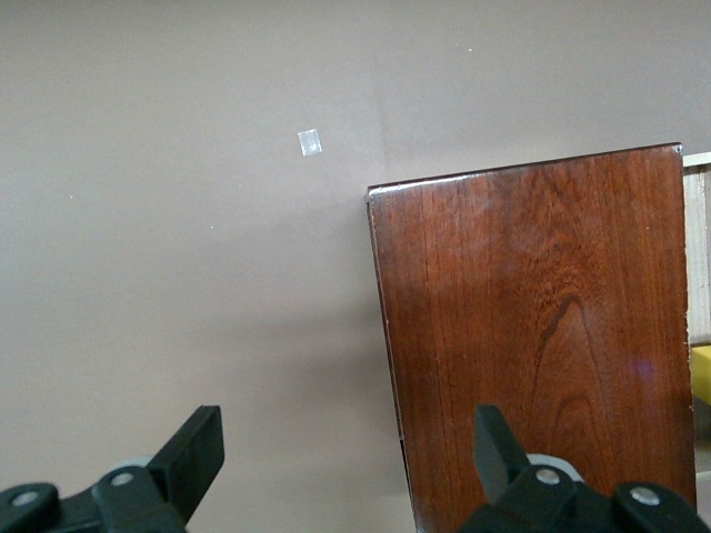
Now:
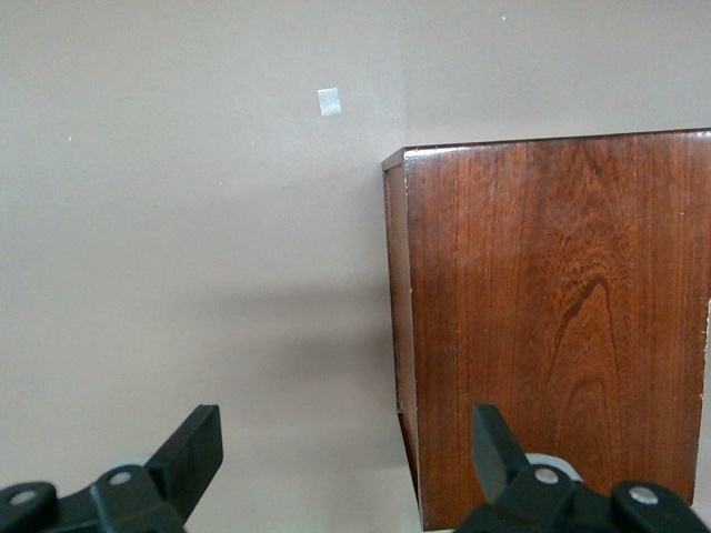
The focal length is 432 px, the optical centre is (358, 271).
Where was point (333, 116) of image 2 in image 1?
[315, 155]
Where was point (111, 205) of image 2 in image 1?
[112, 255]
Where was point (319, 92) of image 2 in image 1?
[299, 135]
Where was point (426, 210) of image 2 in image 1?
[395, 244]
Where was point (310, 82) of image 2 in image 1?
[290, 126]
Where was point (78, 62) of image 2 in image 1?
[75, 126]
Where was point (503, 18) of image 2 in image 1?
[470, 50]
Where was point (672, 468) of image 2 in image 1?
[671, 483]
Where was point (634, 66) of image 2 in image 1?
[603, 83]
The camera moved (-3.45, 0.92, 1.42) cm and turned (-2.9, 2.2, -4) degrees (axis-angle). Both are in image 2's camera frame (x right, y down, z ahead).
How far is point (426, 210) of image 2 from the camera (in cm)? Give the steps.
Match in image 1: (395, 244)
Lens distortion: small
With the camera's turn undone = (395, 244) rotated by (2.9, -2.2, 4) degrees = (381, 224)
Parallax in x = 381 - 426 = -45 px
Pixels from centre = 381 - 358 = 23 px
Depth = (focal length * move right - pixels from centre * move ahead) / parallax = (432 * (-3.45) - 23 * 1.42) / (-45) = (-1490.4 - 32.66) / (-45) = -1523.06 / (-45) = 33.8 cm
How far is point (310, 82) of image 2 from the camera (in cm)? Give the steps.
Match in image 1: (290, 126)
Lens distortion: small
With the camera's turn undone = (290, 126) rotated by (2.9, -2.2, 4) degrees = (283, 95)
Parallax in x = 283 - 310 = -27 px
Pixels from centre = 283 - 358 = -75 px
Depth = (focal length * move right - pixels from centre * move ahead) / parallax = (432 * (-3.45) - (-75) * 1.42) / (-27) = (-1490.4 - (-106.5)) / (-27) = -1383.9 / (-27) = 51.3 cm
